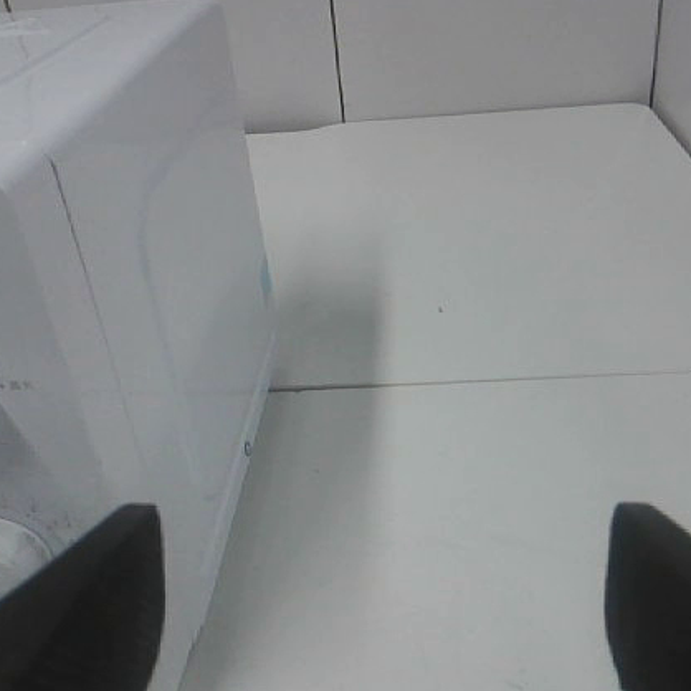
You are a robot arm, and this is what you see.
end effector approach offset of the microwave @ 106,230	0.187 metres.
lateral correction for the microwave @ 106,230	Left 0.094 metres.
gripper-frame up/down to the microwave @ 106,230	Up 0.007 metres.
